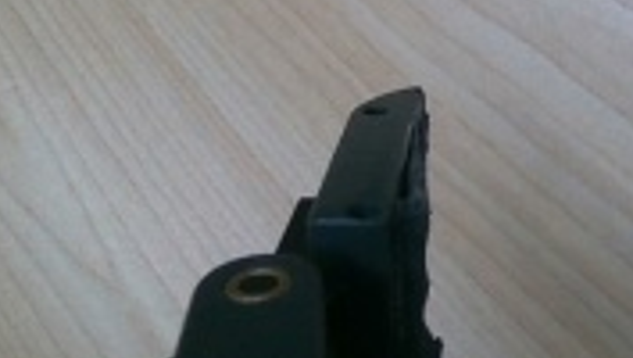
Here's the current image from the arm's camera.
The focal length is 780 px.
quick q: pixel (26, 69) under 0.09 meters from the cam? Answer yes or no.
no
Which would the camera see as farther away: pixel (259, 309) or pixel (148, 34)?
pixel (148, 34)
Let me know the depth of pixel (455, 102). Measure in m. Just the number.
0.155
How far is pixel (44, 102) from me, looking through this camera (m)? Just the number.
0.186
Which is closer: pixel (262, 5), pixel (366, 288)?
pixel (366, 288)
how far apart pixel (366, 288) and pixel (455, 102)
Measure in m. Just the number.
0.088
